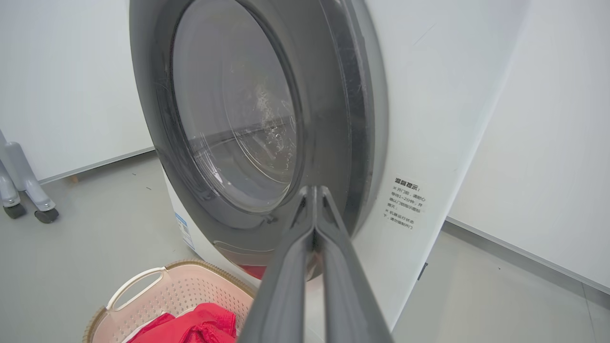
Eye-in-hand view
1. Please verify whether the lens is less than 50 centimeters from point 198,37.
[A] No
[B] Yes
B
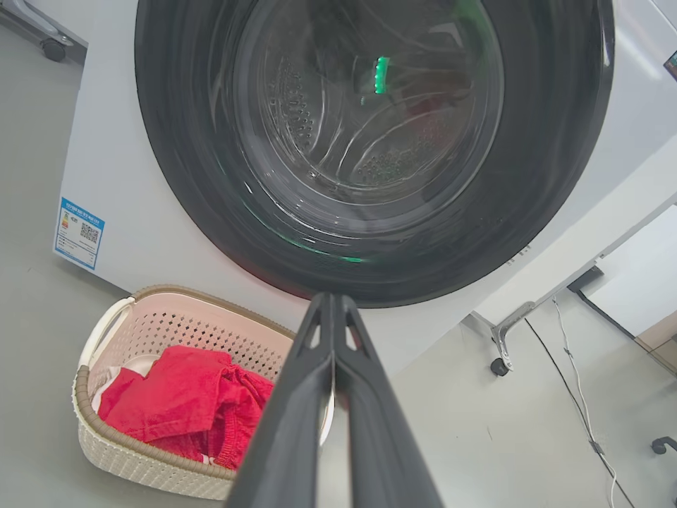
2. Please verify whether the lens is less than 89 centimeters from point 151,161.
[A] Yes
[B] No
A
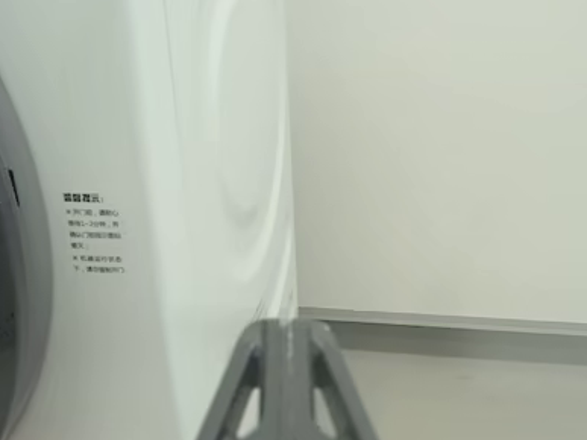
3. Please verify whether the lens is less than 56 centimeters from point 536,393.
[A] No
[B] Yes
A
